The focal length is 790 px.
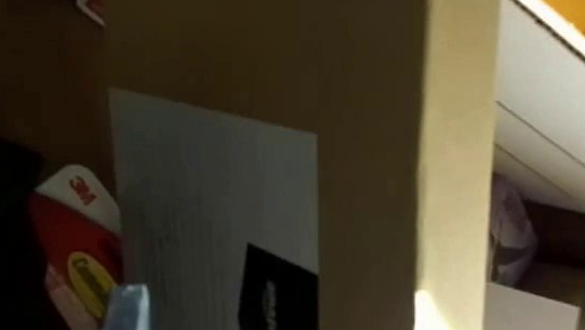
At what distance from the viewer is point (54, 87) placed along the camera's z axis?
34.4 cm

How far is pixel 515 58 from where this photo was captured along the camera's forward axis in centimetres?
23.1

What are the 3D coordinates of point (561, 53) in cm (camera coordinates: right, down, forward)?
(6.9, -2.8, 21.5)

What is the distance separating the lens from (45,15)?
0.346 metres

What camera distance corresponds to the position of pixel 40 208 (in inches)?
12.34

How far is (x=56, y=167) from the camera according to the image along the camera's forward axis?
0.336 metres

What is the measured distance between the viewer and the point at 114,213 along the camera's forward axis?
1.085 feet

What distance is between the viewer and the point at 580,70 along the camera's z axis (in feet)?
0.721

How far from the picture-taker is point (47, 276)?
30.3 cm

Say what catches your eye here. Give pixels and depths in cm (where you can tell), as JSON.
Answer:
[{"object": "narrow cardboard box", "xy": [267, 34]}, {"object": "red packet", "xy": [78, 250], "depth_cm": 31.5}]

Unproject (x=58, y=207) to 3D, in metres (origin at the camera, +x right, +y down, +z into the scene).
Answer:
(-0.096, 0.017, 0.318)
